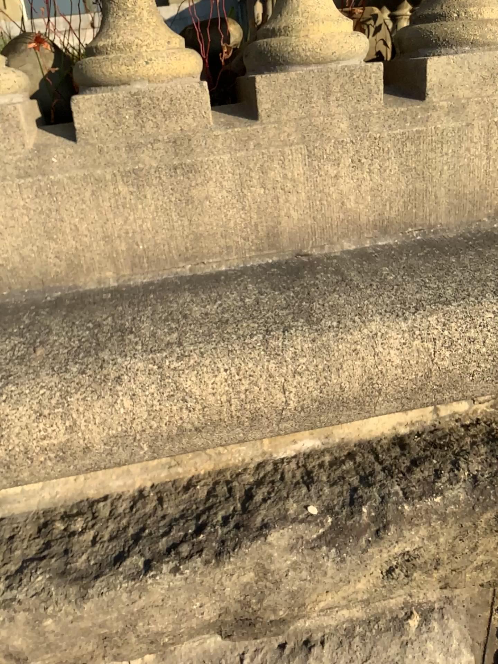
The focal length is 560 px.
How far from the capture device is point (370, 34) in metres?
1.07

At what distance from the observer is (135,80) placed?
76 cm

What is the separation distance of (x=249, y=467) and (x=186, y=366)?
26 cm

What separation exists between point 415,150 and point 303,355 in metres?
0.39

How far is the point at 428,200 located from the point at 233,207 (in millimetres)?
309

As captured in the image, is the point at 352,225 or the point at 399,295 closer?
the point at 399,295

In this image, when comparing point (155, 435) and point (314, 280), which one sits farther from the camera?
point (314, 280)

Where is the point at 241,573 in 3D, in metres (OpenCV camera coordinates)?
(-0.01, 0.34, 0.76)

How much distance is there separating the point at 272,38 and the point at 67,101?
0.35 m

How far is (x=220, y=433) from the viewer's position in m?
0.67

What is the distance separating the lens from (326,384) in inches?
26.4

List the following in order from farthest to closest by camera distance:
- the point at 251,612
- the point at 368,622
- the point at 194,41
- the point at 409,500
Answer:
1. the point at 368,622
2. the point at 194,41
3. the point at 251,612
4. the point at 409,500

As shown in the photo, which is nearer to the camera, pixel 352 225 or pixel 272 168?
pixel 272 168

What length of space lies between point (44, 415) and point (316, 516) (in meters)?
0.39

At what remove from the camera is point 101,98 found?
30.1 inches

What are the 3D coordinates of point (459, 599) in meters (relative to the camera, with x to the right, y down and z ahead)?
(0.41, 0.53, 1.08)

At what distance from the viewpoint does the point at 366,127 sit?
818 mm

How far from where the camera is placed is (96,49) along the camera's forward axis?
2.60 feet

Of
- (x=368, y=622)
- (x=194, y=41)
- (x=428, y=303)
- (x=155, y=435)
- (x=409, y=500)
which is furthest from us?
(x=368, y=622)

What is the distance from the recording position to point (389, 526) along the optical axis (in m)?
0.77

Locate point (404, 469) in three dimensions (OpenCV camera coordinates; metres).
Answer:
(0.23, 0.21, 0.81)

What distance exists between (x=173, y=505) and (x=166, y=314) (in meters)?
0.28

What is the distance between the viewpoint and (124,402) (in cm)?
64
